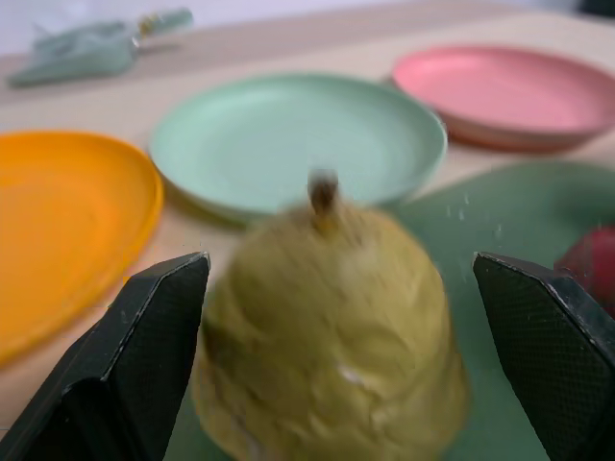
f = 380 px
From this vantage point, how far off is the spot at [145, 202]?

21.7 cm

Tell me how far it is between the pear at [327, 327] and the spot at [515, 341].

4.1 cm

Work out how far the pear at [327, 327] is from the camera's viewpoint.

7.1 cm

